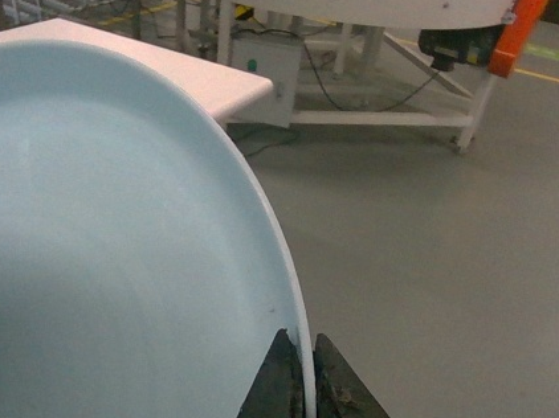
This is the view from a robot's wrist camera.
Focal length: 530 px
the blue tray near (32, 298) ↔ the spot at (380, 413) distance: 9.4 centimetres
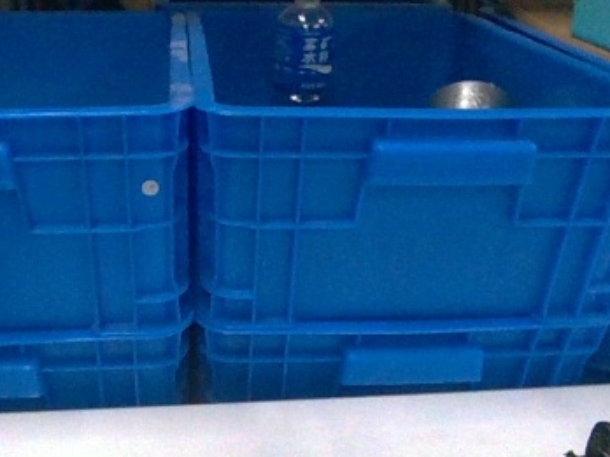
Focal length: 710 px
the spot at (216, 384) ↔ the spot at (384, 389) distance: 12.6 centimetres
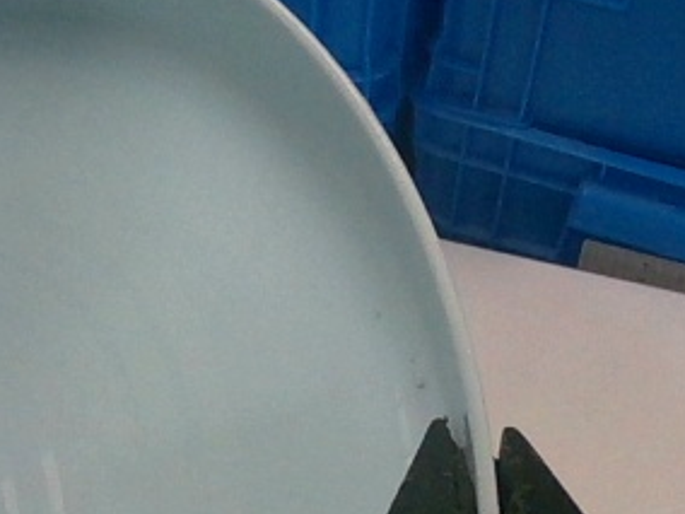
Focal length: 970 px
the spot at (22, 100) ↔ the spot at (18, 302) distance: 2.9 centimetres
